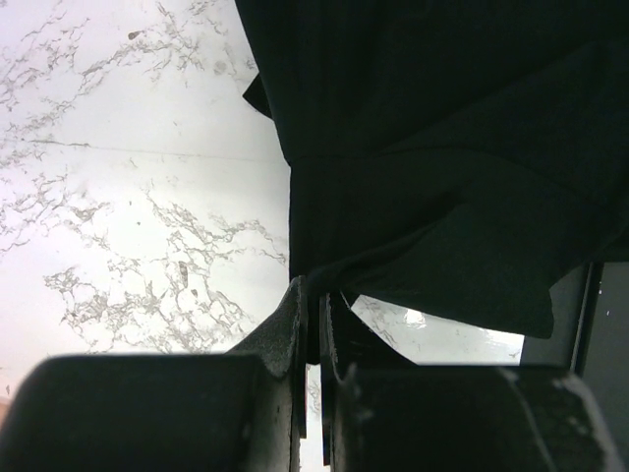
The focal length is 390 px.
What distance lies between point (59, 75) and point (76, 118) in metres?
0.052

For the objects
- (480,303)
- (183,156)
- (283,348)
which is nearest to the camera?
(283,348)

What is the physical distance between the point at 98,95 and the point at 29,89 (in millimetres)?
99

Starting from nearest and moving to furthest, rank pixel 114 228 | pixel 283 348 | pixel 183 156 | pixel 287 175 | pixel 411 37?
pixel 283 348
pixel 411 37
pixel 287 175
pixel 183 156
pixel 114 228

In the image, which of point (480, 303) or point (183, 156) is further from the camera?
point (183, 156)

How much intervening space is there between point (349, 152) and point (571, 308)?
197mm

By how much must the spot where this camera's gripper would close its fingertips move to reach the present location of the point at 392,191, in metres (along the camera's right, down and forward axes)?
(0.055, -0.053, 0.134)

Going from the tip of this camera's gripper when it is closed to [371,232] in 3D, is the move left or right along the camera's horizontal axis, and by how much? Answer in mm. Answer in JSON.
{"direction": "right", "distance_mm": 40}

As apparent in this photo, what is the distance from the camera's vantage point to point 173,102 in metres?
0.365

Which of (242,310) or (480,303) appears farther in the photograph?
(242,310)

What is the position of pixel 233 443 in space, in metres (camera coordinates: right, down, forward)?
(-0.007, 0.016, 0.030)

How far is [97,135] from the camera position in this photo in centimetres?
39.5

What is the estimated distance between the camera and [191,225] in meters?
0.365

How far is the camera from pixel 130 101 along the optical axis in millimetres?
381

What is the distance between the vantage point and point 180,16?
35.9 centimetres

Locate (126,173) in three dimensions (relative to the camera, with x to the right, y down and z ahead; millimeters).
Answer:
(-195, -65, 386)

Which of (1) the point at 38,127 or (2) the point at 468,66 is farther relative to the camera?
(1) the point at 38,127

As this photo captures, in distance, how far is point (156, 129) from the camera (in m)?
0.373

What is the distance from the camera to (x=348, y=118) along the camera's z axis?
0.294 m

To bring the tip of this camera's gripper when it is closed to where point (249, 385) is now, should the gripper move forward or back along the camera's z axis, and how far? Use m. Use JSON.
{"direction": "back", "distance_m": 0.114}

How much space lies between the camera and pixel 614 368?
26.4cm

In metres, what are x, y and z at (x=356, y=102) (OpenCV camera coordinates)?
(0.027, -0.102, 0.292)

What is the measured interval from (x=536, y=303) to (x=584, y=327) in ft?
0.160

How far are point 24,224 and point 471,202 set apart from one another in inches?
18.61

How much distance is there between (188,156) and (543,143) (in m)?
0.295

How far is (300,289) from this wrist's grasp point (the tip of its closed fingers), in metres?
0.024

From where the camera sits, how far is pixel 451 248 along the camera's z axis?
0.836 feet
